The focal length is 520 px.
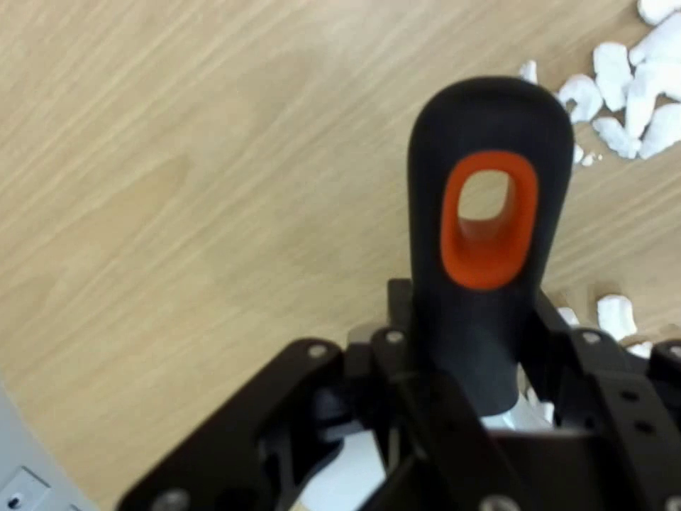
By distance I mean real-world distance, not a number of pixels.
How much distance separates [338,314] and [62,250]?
0.687 feet

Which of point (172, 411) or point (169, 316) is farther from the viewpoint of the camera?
point (172, 411)

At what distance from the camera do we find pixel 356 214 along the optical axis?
12.79 inches

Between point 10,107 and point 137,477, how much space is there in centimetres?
35.3

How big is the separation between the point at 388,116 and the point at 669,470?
24.4cm

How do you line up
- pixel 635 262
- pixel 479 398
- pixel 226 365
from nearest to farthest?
pixel 479 398 < pixel 635 262 < pixel 226 365

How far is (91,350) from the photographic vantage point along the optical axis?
17.27 inches

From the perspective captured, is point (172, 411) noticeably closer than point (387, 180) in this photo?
No

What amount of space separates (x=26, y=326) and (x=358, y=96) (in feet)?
1.12

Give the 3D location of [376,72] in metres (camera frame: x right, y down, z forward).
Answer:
(0.020, -0.099, 0.281)

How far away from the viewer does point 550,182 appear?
11.2cm

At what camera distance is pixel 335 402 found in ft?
0.38

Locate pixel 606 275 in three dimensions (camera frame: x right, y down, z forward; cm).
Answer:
(16.2, 1.2, 30.8)

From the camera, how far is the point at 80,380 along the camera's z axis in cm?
46.0

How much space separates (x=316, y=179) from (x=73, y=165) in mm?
166

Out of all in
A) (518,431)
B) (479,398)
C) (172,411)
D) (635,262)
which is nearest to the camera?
(518,431)

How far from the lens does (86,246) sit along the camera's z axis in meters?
0.39

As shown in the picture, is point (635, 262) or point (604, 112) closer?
point (604, 112)

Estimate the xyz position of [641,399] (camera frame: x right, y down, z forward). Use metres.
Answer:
(0.055, 0.027, 0.093)

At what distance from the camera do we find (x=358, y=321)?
36.6 centimetres

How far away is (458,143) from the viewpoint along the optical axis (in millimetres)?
109

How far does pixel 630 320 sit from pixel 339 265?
0.607 feet

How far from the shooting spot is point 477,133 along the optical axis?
4.22 inches
